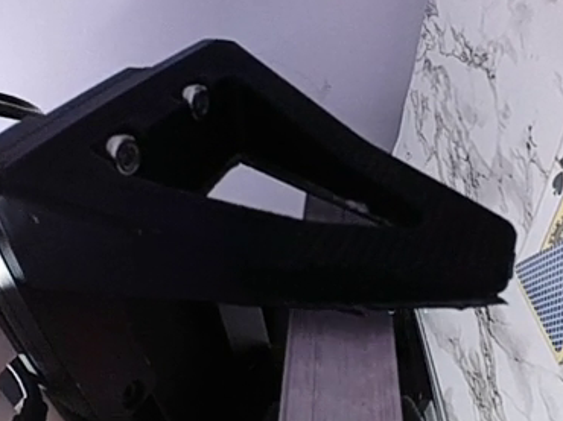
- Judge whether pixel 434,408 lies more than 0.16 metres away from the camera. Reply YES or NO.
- YES
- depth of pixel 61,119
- It's roughly 0.082 metres from the lens.
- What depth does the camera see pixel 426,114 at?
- It's about 0.460 metres away.
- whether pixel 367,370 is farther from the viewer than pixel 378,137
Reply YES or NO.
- NO
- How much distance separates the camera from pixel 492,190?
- 0.321 metres from the camera.
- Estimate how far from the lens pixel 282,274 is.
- The depth is 0.071 metres.
